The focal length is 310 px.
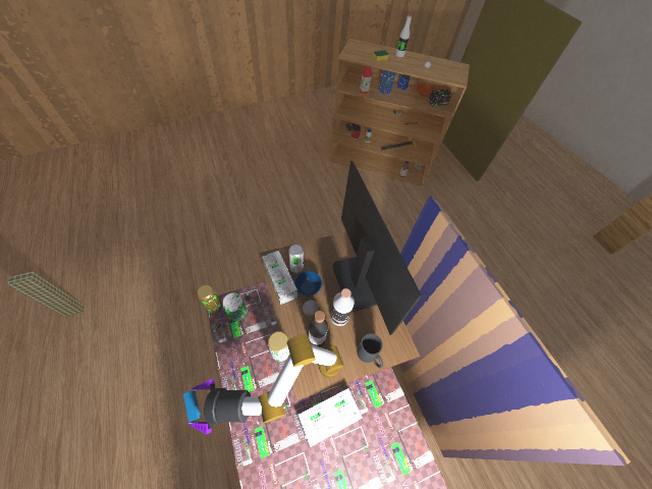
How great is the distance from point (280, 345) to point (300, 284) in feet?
0.955

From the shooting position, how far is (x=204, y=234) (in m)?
2.348

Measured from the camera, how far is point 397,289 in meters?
0.885

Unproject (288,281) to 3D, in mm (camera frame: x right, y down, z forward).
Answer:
(-136, 136, 1140)

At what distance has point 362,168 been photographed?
2834 millimetres

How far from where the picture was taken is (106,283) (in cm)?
208.6

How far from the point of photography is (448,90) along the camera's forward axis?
92.59 inches

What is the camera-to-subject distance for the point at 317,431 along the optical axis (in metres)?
0.915

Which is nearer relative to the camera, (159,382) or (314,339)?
(314,339)

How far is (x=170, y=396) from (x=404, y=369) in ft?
4.401

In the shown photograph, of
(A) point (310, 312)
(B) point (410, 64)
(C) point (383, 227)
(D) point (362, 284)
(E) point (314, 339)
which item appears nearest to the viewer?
(C) point (383, 227)

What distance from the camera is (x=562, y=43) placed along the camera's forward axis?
6.208 ft

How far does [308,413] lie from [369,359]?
251 mm

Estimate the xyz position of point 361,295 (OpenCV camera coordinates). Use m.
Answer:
(0.134, 0.196, 1.191)

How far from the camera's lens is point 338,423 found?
0.930 metres

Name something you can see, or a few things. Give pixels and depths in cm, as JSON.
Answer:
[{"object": "can", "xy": [209, 299], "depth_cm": 103.1}, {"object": "box", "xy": [329, 417], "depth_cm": 93.7}, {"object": "bottle", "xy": [318, 329], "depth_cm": 95.0}]

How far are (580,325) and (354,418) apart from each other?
2.034m

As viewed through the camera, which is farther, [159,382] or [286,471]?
[159,382]
